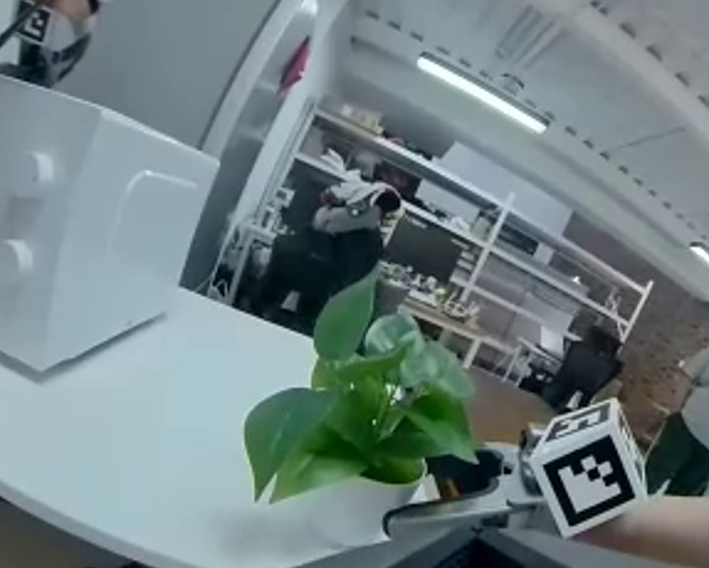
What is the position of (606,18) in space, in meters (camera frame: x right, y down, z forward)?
(1.393, -1.734, 1.789)

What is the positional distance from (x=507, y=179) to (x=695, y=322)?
3154 millimetres

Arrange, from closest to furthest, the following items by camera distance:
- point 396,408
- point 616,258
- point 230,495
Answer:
point 396,408
point 230,495
point 616,258

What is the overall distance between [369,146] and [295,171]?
27.67 inches

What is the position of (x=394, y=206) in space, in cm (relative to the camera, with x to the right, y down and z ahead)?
(17.4, -36.5, 176.9)

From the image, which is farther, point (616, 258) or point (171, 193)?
point (616, 258)

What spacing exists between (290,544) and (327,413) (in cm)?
15.2

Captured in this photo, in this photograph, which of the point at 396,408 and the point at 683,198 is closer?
the point at 396,408

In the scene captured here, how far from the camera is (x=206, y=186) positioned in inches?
22.81

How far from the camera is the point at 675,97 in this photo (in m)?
1.803

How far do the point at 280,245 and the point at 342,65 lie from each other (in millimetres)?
2393

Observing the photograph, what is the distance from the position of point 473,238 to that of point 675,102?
194.8 cm

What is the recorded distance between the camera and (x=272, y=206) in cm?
297.0

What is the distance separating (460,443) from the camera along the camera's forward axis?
22.4 centimetres

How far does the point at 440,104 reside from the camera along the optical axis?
360.3 cm

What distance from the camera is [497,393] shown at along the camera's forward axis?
3.483 feet

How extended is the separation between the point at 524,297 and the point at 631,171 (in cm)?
199.6

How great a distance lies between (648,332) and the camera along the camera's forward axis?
4232 mm

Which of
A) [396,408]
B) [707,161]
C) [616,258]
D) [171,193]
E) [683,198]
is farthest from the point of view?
[616,258]

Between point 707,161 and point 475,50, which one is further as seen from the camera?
point 475,50

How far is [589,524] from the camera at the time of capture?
0.176 metres

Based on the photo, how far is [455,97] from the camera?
11.709 feet

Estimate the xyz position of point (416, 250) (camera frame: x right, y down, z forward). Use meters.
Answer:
(0.477, -0.271, 2.984)
